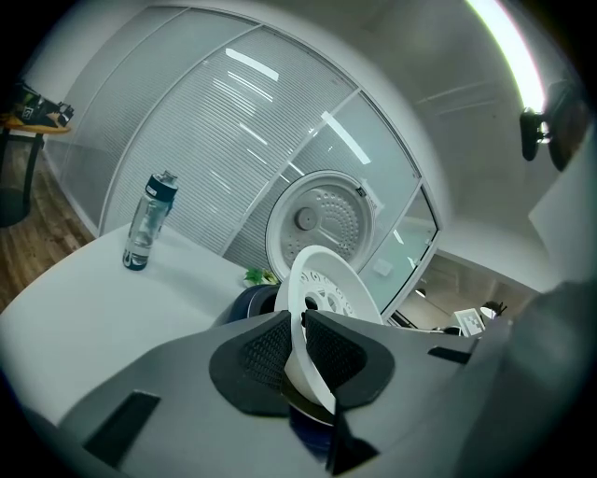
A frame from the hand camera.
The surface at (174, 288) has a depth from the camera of 30.3 cm.
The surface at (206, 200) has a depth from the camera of 80.1 cm.
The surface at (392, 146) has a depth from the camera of 102.0 cm.
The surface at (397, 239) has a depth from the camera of 138.8 cm.
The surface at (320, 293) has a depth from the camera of 17.6 cm.
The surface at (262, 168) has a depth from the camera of 83.8 cm.
